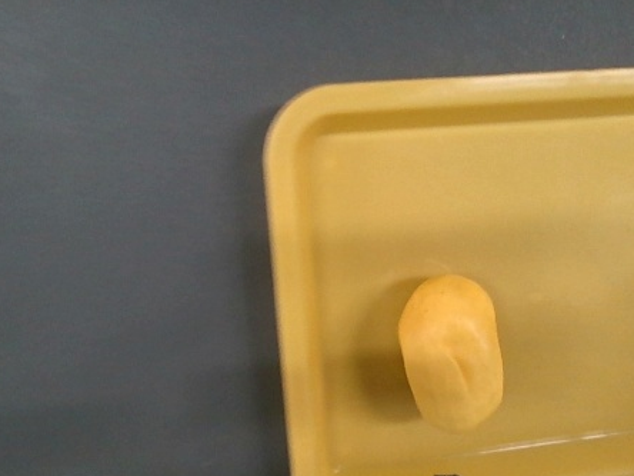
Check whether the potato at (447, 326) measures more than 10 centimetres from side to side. no
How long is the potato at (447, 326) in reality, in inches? Roughly 3.5 inches.
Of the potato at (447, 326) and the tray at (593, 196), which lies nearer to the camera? the potato
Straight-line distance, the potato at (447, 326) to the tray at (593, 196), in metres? I get 0.139 metres.
